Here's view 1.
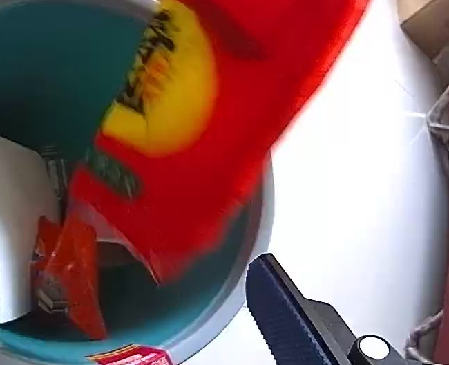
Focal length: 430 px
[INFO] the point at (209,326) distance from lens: 0.219 m
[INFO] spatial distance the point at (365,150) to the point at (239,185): 0.973 m
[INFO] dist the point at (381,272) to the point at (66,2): 0.963 m
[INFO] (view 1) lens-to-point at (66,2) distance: 0.230 m
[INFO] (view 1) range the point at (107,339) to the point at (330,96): 0.937 m
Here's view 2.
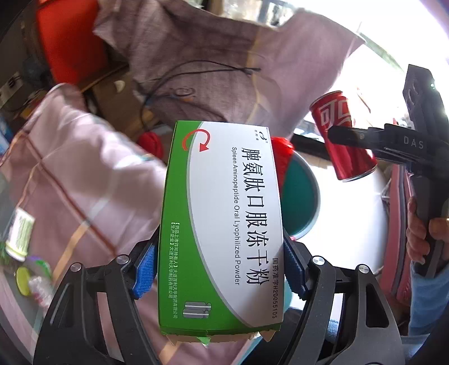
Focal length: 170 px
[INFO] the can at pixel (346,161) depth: 0.138 m
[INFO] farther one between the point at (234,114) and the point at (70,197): the point at (234,114)
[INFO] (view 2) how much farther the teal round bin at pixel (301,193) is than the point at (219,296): 0.323 m
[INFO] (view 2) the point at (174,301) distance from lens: 0.071 m
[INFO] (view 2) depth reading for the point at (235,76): 0.417 m
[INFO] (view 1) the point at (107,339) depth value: 0.240 m
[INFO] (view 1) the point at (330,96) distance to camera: 1.056 m
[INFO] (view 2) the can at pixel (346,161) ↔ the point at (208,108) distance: 0.321 m
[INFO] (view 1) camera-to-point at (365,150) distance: 1.076 m
